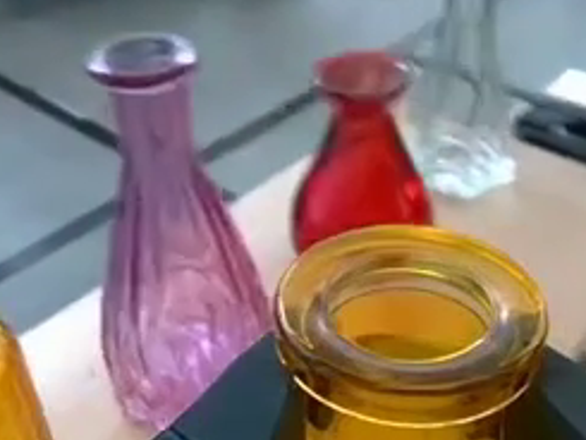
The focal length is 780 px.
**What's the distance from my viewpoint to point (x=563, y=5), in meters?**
About 3.144 m from the camera.

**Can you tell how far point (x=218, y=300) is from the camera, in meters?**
The depth is 0.289 m.

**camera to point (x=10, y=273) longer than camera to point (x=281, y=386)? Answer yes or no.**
yes

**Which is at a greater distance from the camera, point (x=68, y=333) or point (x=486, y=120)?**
Point (x=486, y=120) is farther.

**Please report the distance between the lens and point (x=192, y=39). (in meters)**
It's about 3.059 m away.

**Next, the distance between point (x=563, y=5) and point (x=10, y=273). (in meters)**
About 2.392 m.

